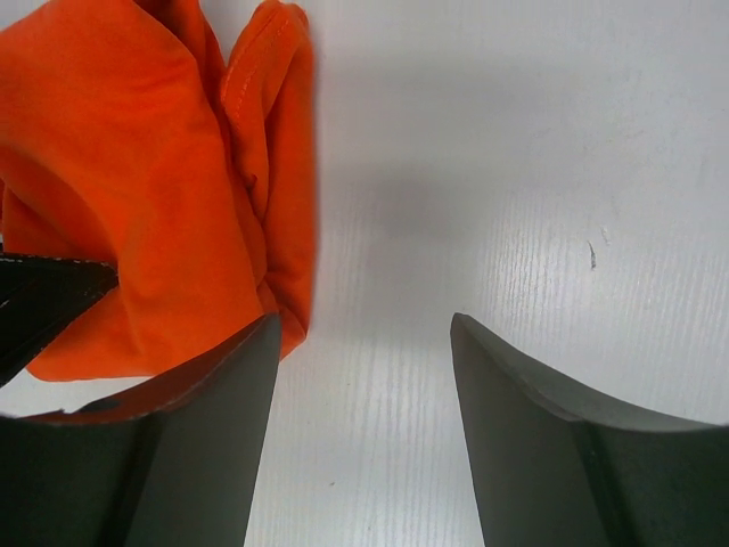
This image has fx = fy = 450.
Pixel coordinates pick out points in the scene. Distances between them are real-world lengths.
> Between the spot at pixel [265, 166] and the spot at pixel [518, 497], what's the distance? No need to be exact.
About 7 inches.
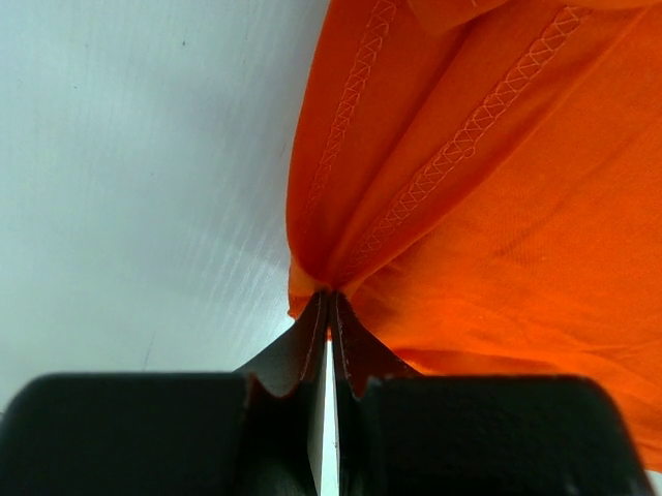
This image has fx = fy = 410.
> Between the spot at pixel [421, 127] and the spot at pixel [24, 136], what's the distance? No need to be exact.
About 5 inches.
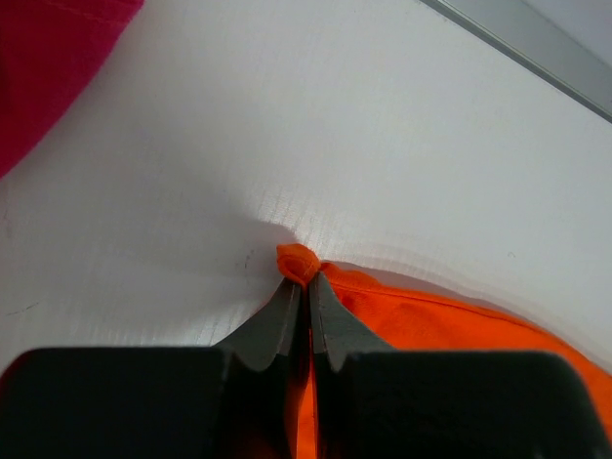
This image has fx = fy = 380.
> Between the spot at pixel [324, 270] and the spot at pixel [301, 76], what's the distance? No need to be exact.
About 3 inches.
